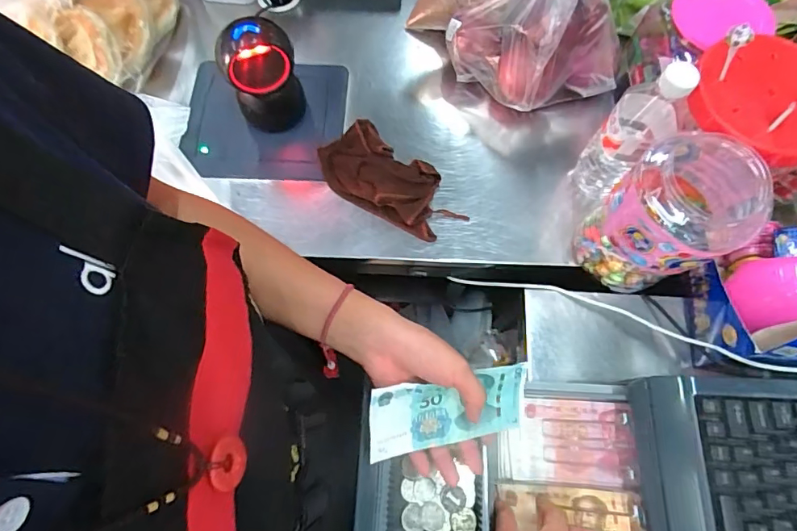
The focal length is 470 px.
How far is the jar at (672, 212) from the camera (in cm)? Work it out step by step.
Edge pixels: (573, 251), (768, 166)
Physical size: about 23.1 cm
Apparent size = sqrt((768 - 573)^2 + (251 - 166)^2) = 213 px
Distance = focal length * physical size / apparent size = 470 * 23.1 / 213 = 51.0 cm
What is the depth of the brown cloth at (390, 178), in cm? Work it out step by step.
Edge pixels: (344, 132), (467, 221)
Physical size: about 20.7 cm
Apparent size = sqrt((467 - 344)^2 + (221 - 132)^2) = 152 px
Distance = focal length * physical size / apparent size = 470 * 20.7 / 152 = 64.0 cm
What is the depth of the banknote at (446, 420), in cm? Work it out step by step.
Edge pixels: (369, 427), (523, 397)
Physical size: about 13.9 cm
Apparent size = sqrt((523 - 369)^2 + (427 - 397)^2) = 157 px
Distance = focal length * physical size / apparent size = 470 * 13.9 / 157 = 41.6 cm
